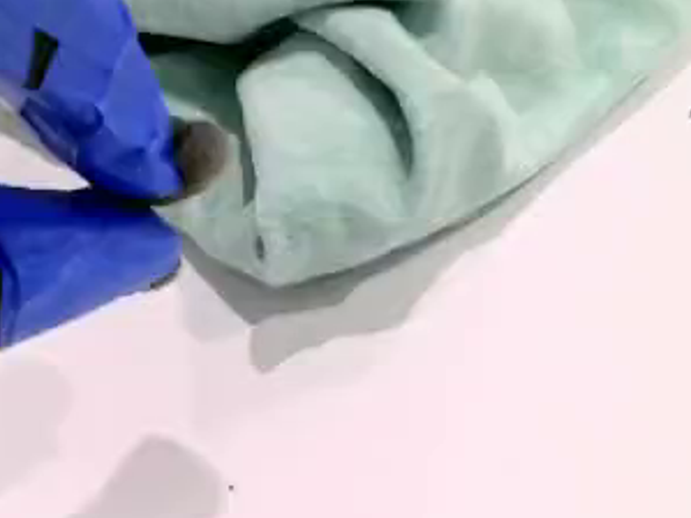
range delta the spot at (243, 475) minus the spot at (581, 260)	-0.8 inches.
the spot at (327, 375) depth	5.2 inches.
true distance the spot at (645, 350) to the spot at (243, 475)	2.3 inches.
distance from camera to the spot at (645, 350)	5.2 inches.
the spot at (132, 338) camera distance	5.6 inches.
